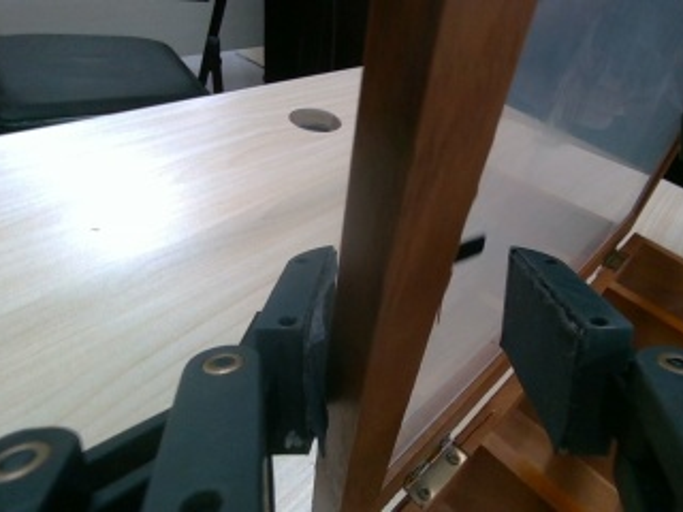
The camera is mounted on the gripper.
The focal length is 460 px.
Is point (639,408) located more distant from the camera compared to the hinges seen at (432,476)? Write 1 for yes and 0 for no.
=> 0
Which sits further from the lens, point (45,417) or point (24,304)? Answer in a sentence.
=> Between point (24,304) and point (45,417), the object deeper in the scene is point (24,304).
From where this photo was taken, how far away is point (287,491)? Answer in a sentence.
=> The image puts point (287,491) at a depth of 18.7 cm.
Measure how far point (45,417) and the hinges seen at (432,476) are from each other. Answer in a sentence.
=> As the crow flies, point (45,417) to the hinges seen at (432,476) is 15.9 cm.
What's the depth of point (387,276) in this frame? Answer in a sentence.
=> The camera depth at point (387,276) is 5.8 cm.
